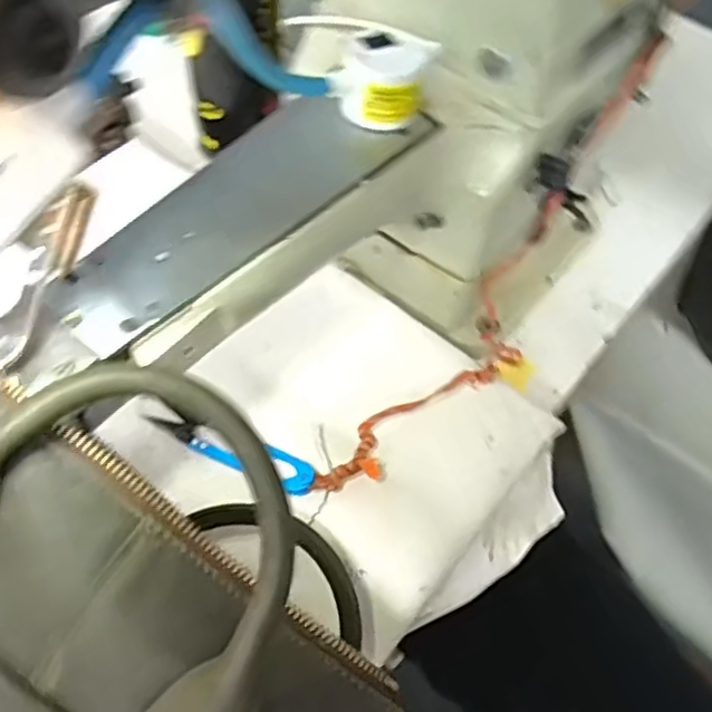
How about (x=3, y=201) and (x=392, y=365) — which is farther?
(x=392, y=365)

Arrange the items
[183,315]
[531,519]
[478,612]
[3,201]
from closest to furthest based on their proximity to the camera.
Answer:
[3,201], [183,315], [531,519], [478,612]

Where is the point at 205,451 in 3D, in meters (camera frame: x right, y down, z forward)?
(-0.080, 0.051, 0.386)

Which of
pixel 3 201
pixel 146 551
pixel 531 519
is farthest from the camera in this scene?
pixel 531 519

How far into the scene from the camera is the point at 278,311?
16.93 inches

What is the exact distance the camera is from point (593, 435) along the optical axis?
0.721 m

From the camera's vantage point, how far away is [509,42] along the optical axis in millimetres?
325

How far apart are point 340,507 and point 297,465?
0.102ft

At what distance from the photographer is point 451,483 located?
38.4 centimetres

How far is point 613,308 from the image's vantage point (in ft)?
1.611

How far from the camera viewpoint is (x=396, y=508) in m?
0.376

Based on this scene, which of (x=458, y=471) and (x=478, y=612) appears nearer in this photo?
(x=458, y=471)

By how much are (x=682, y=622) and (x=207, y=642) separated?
0.747 m

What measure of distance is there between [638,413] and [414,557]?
0.408 m

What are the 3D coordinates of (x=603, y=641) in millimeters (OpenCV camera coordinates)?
(170, 196, 497)

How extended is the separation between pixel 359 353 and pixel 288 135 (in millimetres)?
143

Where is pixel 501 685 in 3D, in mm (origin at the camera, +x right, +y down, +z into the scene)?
(97, 220, 482)

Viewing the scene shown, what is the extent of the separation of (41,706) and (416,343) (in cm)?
27.9

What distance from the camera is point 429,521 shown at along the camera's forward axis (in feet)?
1.223

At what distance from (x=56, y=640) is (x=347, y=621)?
0.458 feet

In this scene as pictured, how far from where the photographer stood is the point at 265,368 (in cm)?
40.9

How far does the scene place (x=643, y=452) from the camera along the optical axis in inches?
27.28

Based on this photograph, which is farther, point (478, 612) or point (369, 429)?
point (478, 612)
